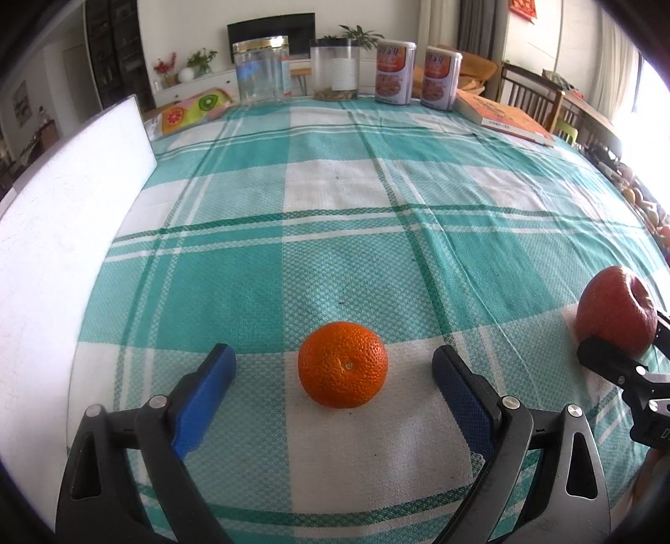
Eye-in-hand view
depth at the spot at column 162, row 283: 14 cm
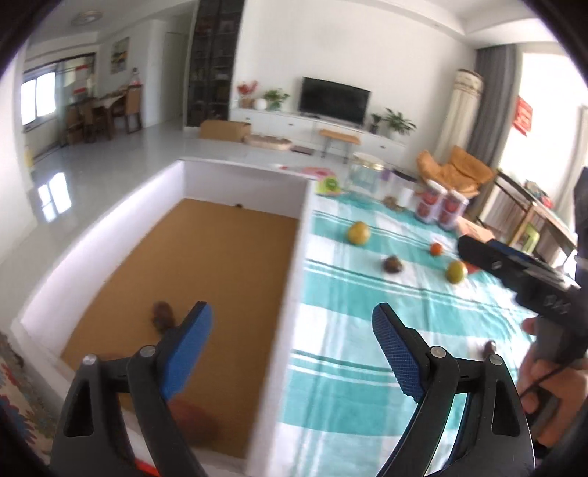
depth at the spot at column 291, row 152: 255 cm
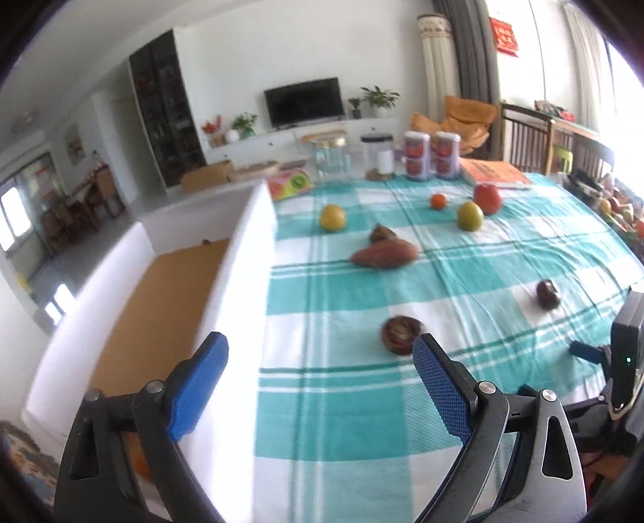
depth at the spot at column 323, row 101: 241 cm
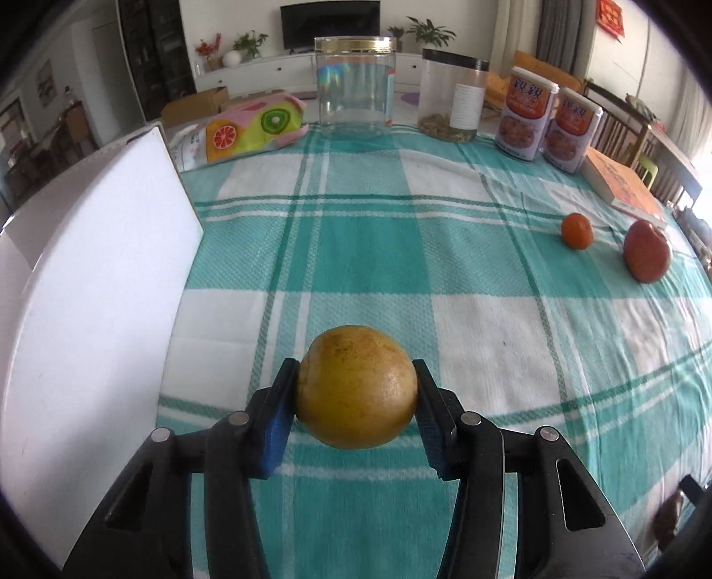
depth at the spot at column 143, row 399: 11 cm
